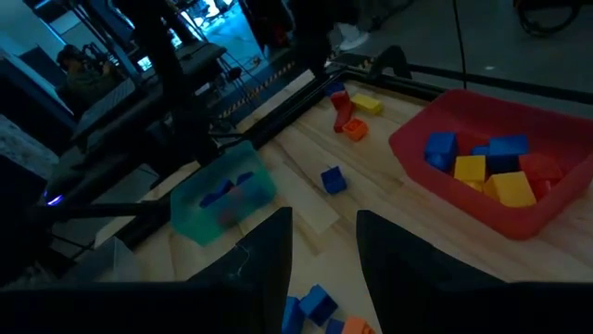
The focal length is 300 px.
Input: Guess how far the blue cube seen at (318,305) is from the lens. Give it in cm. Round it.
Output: 32 cm.
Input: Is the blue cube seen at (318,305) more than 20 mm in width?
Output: yep
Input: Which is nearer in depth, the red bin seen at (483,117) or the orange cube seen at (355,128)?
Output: Should be the red bin.
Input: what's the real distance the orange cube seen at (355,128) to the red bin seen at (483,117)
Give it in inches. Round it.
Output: Close to 8 in.
